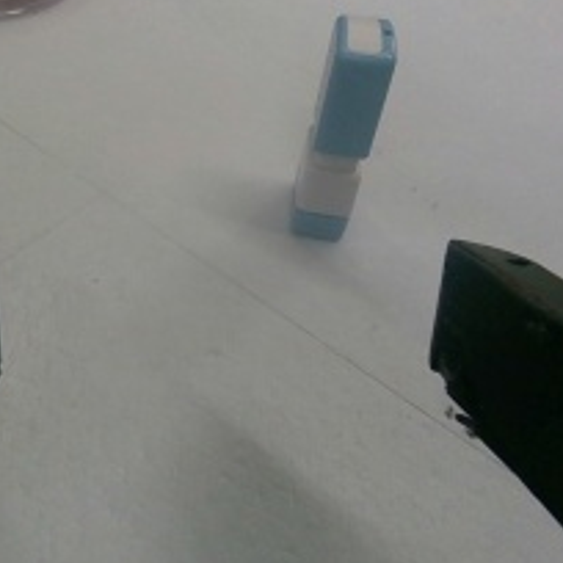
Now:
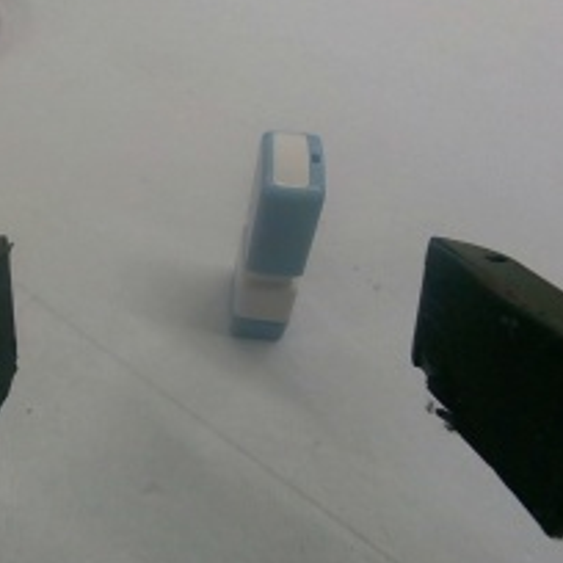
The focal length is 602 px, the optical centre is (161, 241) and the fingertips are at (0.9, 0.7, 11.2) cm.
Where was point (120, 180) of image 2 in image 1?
[187, 106]
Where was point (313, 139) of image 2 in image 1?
[384, 22]
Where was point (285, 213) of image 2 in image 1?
[356, 81]
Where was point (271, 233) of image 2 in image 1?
[341, 106]
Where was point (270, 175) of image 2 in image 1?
[344, 44]
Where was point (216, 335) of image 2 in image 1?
[277, 233]
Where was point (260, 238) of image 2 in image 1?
[329, 113]
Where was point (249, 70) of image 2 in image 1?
[312, 27]
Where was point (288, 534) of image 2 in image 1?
[346, 400]
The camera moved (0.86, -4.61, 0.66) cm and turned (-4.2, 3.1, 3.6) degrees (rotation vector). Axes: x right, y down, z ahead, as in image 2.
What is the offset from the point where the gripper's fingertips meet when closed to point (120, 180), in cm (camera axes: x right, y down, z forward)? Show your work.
In image 1: (187, 106)
Lens distortion: small
Corrected for the turn = (187, 106) rotated by (4.2, -3.1, -3.6) degrees = (145, 59)
Shift in y = 59 − 180 = -121 px
Pixels from centre = 59 − 241 = -182 px
Depth = (focal length × move down − pixels from centre × move ahead) ÷ shift = (602 × (-4.61) − (-182) × 0.66) ÷ (-121) = (-2775.22 − (-120.12)) ÷ (-121) = -2655.1 ÷ (-121) = 21.9 cm
Right of the camera = (x − centre x) × depth ÷ focal length = (120 − 161) × 21.9 ÷ 602 = -1.5 cm
Down from the camera = (y − centre y) × depth ÷ focal length = (180 − 241) × 21.9 ÷ 602 = -2.2 cm
From the fingertips = (right, down, depth) − fingertips = (-1.5, -2.2, 21.9) − (0.9, 0.7, 11.2) = (-2.4, -2.9, 10.7) cm
Would the fingertips close on that exact spot? no
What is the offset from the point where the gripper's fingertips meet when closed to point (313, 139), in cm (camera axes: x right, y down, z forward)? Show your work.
In image 1: (384, 22)
Lens distortion: small
Corrected for the turn = (384, 22) rotated by (4.2, -3.1, -3.6) degrees = (338, -38)
Shift in y = -38 − 139 = -177 px
Pixels from centre = -38 − 241 = -279 px
Depth = (focal length × move down − pixels from centre × move ahead) ÷ shift = (602 × (-4.61) − (-279) × 0.66) ÷ (-177) = (-2775.22 − (-184.14)) ÷ (-177) = -2591.08 ÷ (-177) = 14.6 cm
Right of the camera = (x − centre x) × depth ÷ focal length = (313 − 161) × 14.6 ÷ 602 = 3.7 cm
Down from the camera = (y − centre y) × depth ÷ focal length = (139 − 241) × 14.6 ÷ 602 = -2.5 cm
From the fingertips = (right, down, depth) − fingertips = (3.7, -2.5, 14.6) − (0.9, 0.7, 11.2) = (2.8, -3.2, 3.4) cm
Would the fingertips close on that exact spot? no
